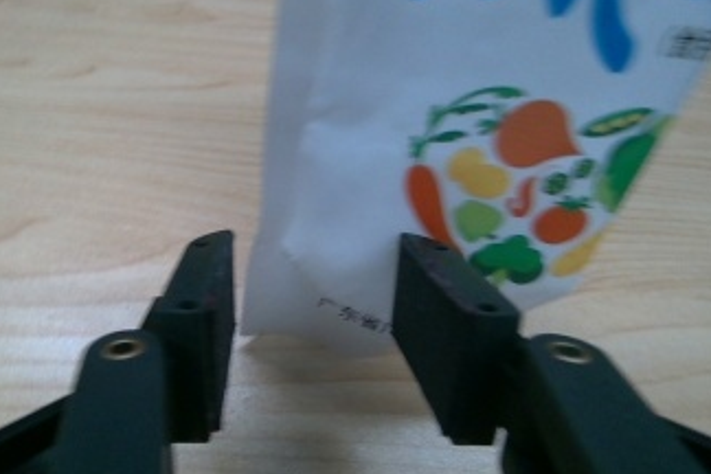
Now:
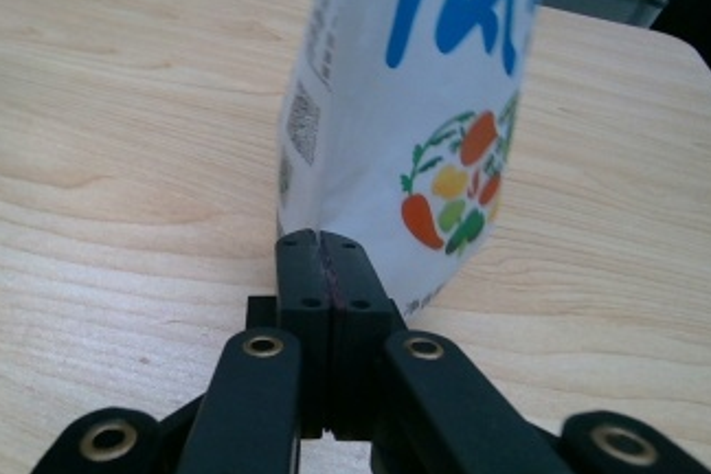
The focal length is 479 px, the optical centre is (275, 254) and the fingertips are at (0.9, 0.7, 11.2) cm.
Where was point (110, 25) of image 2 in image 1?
[17, 30]
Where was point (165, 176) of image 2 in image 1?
[109, 206]
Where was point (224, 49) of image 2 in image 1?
[154, 40]
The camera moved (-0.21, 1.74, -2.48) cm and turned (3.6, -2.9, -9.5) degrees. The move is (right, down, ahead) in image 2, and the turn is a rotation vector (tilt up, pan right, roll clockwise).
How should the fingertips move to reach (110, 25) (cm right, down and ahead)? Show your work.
In image 1: (17, 30)
Lens distortion: small
With the camera's turn undone = (17, 30) rotated by (-3.6, 2.9, 9.5) degrees = (90, 35)
Parallax in x = 90 − 110 = -20 px
Pixels from centre = 90 − 275 = -185 px
Depth = (focal length × move right − pixels from centre × move ahead) / parallax = (479 × (-0.21) − (-185) × (-2.48)) / (-20) = (-100.59 − 458.8) / (-20) = -559.39 / (-20) = 28.0 cm
Right of the camera = (x − centre x) × depth / focal length = (110 − 275) × 28.0 / 479 = -9.6 cm
Down from the camera = (y − centre y) × depth / focal length = (25 − 254) × 28.0 / 479 = -13.4 cm
From the fingertips = (right, down, depth) − fingertips = (-9.6, -13.4, 28.0) − (0.9, 0.7, 11.2) = (-10.5, -14.1, 16.8) cm
Between the fingers? no
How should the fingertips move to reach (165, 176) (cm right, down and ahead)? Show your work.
In image 1: (109, 206)
Lens distortion: small
With the camera's turn undone = (109, 206) rotated by (-3.6, 2.9, 9.5) degrees = (144, 212)
Parallax in y = 212 − 176 = 36 px
Pixels from centre = 212 − 254 = -42 px
Depth = (focal length × move down − pixels from centre × move ahead) / parallax = (479 × 1.74 − (-42) × (-2.48)) / 36 = (833.46 − 104.16) / 36 = 729.3 / 36 = 20.3 cm
Right of the camera = (x − centre x) × depth / focal length = (165 − 275) × 20.3 / 479 = -4.7 cm
Down from the camera = (y − centre y) × depth / focal length = (176 − 254) × 20.3 / 479 = -3.3 cm
From the fingertips = (right, down, depth) − fingertips = (-4.7, -3.3, 20.3) − (0.9, 0.7, 11.2) = (-5.6, -4.0, 9.1) cm
Between the fingers? no
